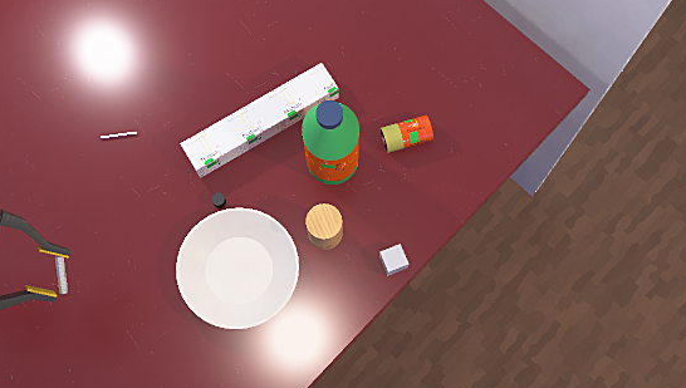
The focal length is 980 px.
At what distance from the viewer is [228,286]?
1214mm

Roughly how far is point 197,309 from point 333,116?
0.980 feet

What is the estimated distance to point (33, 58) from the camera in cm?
129.8

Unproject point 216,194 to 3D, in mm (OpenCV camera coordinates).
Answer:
(-158, 0, 1231)

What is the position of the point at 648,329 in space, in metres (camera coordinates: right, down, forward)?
(0.583, 0.259, 1.882)

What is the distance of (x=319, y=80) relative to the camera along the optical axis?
1.25 m

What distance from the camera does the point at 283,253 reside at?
121.5cm

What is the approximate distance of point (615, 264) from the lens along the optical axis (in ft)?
6.28

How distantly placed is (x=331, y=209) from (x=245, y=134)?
15.1cm

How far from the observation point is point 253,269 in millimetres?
1219

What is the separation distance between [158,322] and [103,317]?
0.224 feet

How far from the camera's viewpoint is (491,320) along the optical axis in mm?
1888

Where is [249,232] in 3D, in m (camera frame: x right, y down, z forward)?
(-0.117, 0.048, 1.228)

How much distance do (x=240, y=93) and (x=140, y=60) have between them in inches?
5.58

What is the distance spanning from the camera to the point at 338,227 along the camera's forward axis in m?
1.17

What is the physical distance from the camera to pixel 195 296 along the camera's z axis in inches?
47.21

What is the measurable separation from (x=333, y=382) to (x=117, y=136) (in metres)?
0.78
